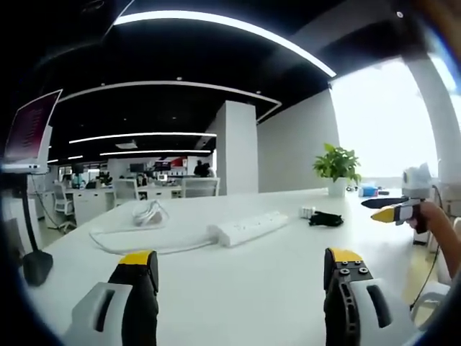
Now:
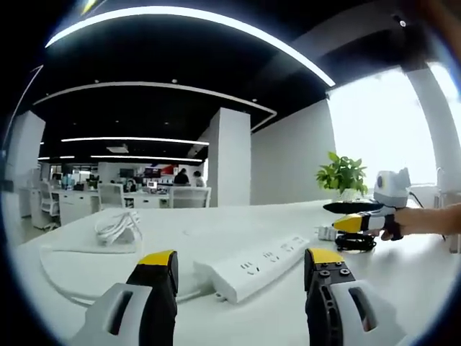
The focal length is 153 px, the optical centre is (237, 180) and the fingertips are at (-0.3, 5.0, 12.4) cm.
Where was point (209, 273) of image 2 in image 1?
[218, 231]
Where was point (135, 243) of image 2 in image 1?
[163, 222]
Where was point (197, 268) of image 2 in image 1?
[209, 229]
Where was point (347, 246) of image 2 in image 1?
[316, 222]
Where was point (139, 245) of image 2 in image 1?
[167, 223]
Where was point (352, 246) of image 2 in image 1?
[320, 223]
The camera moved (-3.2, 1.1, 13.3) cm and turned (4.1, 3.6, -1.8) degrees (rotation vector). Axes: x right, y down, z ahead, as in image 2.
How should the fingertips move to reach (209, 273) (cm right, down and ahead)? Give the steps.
Match in image 1: (218, 231)
Lens distortion: too large to triangulate
Depth ~ 15.9 cm
Right of the camera ~ -3.3 cm
Down from the camera ~ 11.3 cm
Offset = (right, down, depth) - fingertips = (-3.3, 11.3, 15.9) - (-0.3, 5.0, 12.4) = (-3.0, 6.3, 3.5) cm
Would the fingertips close on that exact spot? no
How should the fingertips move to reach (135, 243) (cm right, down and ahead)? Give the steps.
Match in image 1: (163, 222)
Lens distortion: too large to triangulate
Depth ~ 25.3 cm
Right of the camera ~ -21.9 cm
Down from the camera ~ 13.4 cm
Offset = (right, down, depth) - fingertips = (-21.9, 13.4, 25.3) - (-0.3, 5.0, 12.4) = (-21.6, 8.4, 12.9) cm
Would the fingertips close on that exact spot? no
